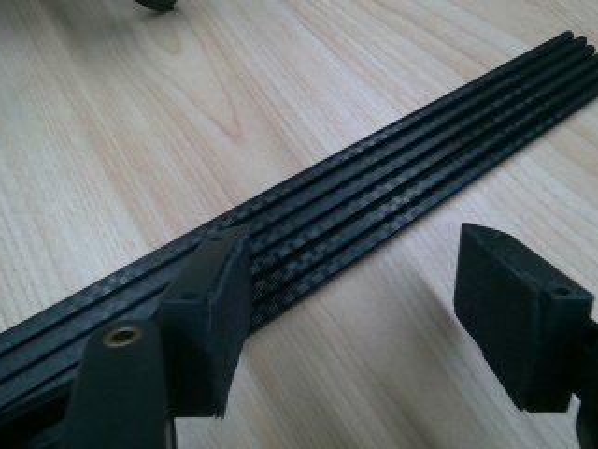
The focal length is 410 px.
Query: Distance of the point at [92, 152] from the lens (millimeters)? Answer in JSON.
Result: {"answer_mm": 137}
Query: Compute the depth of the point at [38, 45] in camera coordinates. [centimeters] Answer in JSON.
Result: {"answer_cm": 16.0}
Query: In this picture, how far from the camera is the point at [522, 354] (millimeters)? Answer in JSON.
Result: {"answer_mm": 68}
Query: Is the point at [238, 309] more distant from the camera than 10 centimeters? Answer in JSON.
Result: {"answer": false}
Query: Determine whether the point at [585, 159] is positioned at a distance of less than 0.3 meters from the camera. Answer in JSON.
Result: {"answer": true}
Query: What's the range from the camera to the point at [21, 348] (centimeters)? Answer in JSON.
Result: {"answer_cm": 10.8}
